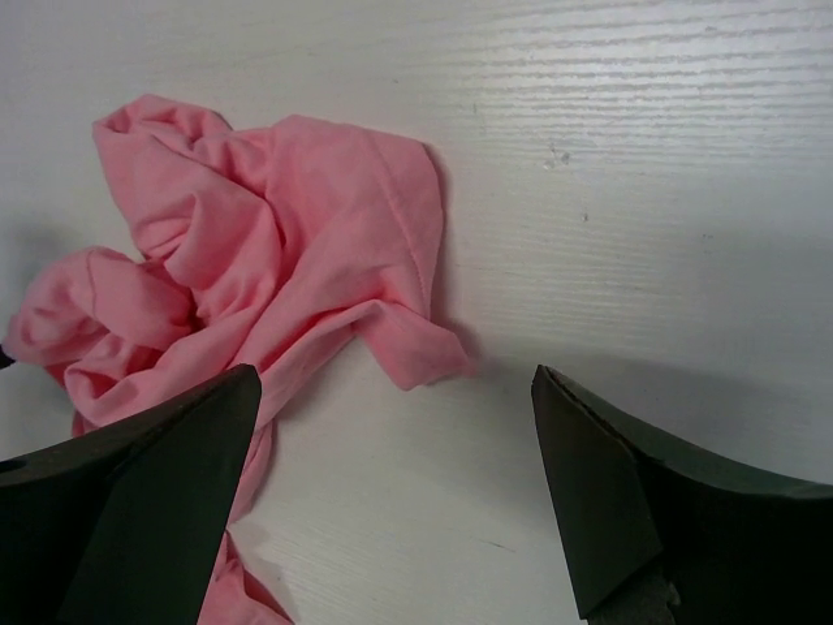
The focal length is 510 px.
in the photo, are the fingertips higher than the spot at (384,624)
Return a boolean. True.
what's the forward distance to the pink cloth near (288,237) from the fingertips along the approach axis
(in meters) About 0.103 meters along the axis.
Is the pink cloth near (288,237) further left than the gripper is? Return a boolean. True
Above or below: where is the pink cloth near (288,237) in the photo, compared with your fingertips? The pink cloth near (288,237) appears above the fingertips in the photo.
